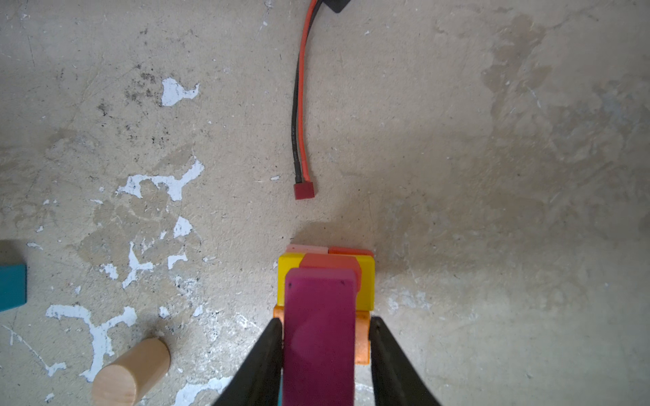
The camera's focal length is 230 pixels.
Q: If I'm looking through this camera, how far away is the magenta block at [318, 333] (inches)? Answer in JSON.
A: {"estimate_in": 3.5}
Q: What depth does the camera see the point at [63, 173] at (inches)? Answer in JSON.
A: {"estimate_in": 7.0}
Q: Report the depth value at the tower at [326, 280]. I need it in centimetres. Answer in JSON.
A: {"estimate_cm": 9.0}
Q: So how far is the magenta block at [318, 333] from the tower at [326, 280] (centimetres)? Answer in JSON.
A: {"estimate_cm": 1.9}
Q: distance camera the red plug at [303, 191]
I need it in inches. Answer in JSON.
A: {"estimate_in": 6.3}
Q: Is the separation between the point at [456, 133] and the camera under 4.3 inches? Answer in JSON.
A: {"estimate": false}
